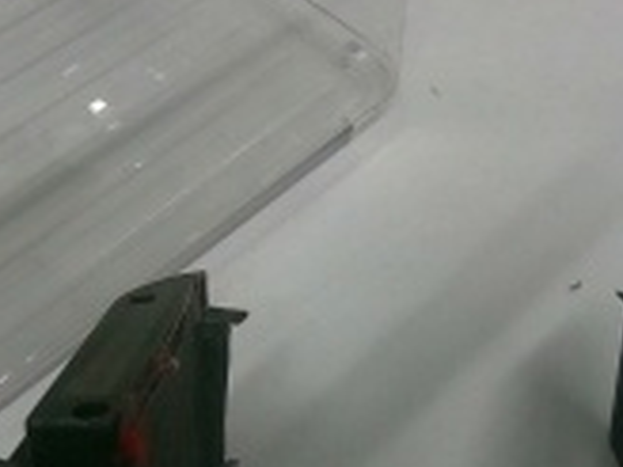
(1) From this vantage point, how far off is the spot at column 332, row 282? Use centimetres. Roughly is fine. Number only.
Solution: 12
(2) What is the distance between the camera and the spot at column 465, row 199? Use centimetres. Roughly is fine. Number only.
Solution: 13
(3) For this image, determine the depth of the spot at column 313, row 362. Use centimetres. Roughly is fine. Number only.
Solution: 11
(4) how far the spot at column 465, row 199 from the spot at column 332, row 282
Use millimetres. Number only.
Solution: 25
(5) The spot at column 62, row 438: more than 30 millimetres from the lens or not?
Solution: yes
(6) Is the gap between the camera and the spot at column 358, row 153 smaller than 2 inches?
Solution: no
